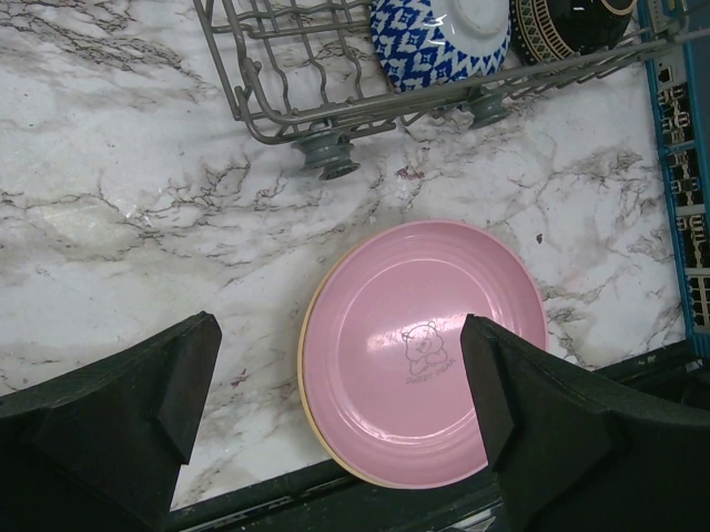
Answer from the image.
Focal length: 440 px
quick q: the spot at (x=646, y=19) under 1 meter from the cam?
1: Yes 2: No
1

quick q: the spot at (x=51, y=26) under 0.2 meters from the cam?
1: Yes 2: No
2

quick q: the spot at (x=161, y=479) under 0.04 meters from the cam?
1: No 2: Yes
1

quick q: the spot at (x=658, y=93) under 0.8 meters from the cam?
1: No 2: Yes
2

